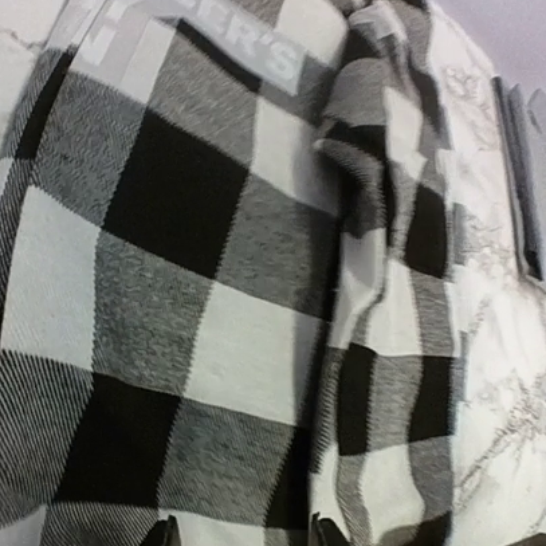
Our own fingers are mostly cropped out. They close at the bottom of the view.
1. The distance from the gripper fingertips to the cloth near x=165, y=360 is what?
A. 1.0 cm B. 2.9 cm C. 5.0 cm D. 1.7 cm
C
